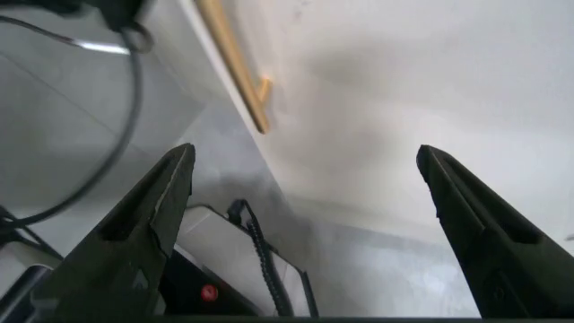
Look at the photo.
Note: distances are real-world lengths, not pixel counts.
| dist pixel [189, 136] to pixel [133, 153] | 17.5cm. |
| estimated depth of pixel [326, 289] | 72.8cm. |
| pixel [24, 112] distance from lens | 55.1cm. |
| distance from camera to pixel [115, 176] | 81.2cm. |
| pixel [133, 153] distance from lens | 82.4cm. |
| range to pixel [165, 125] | 86.8cm. |
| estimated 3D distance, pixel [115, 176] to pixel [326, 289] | 64.6cm. |
